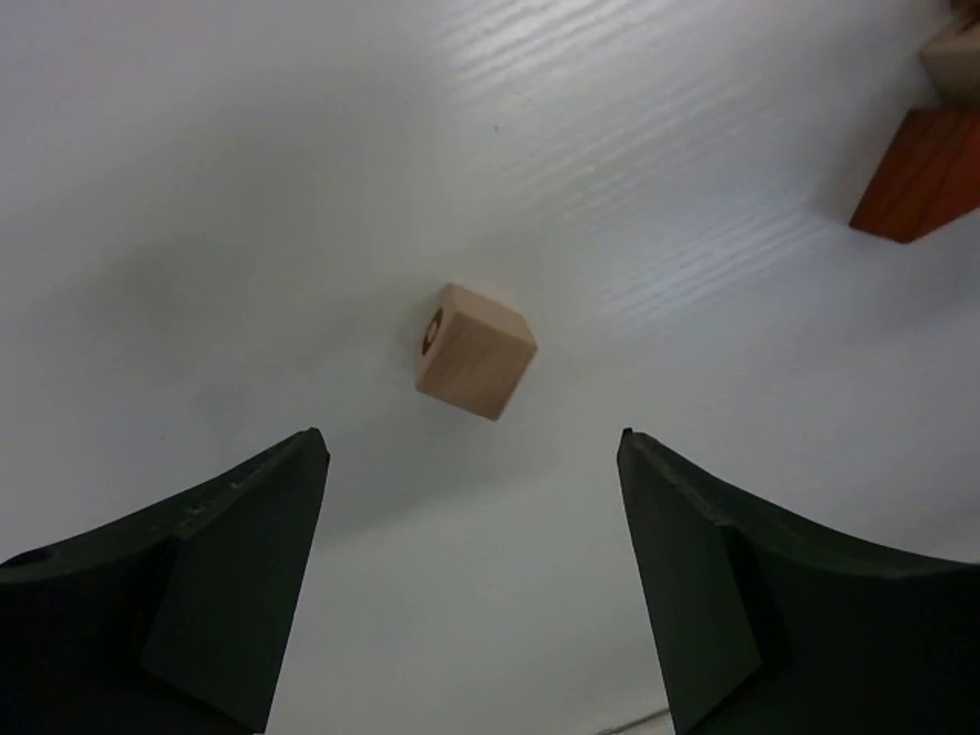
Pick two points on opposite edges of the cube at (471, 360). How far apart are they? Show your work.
True span ≈ 3.8 cm
Edges: (453, 404), (497, 301)
Apparent span = √((497 - 453)² + (404 - 301)²) = 112 px
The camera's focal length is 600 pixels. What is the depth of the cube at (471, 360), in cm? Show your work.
Depth = focal length × true span / apparent span = 600 × 3.8 / 112 = 20.4 cm
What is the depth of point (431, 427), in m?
0.229
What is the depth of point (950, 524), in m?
0.282
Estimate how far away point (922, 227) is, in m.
0.190
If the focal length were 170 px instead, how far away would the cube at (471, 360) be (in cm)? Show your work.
Depth = focal length × true span / apparent span = 170 × 3.8 / 112 = 5.8 cm
